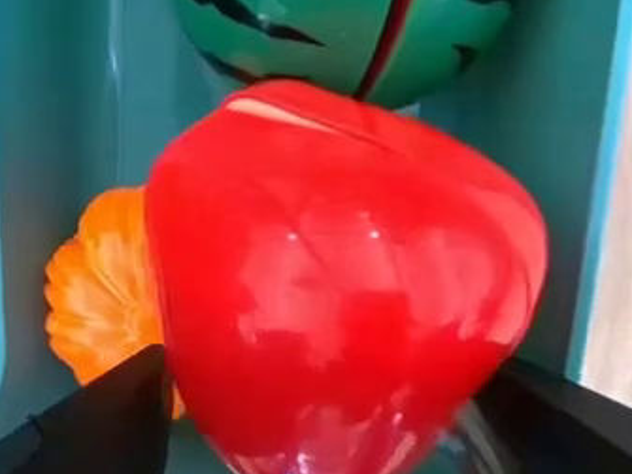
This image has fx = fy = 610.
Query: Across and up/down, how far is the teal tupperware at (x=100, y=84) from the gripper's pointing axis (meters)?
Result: 0.047 m to the left, 0.045 m up
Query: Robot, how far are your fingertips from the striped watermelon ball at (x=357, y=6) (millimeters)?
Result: about 60 mm
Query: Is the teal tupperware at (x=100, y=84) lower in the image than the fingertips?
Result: no
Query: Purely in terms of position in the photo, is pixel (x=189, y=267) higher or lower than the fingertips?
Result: higher
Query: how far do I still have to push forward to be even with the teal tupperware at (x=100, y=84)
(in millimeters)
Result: about 50 mm
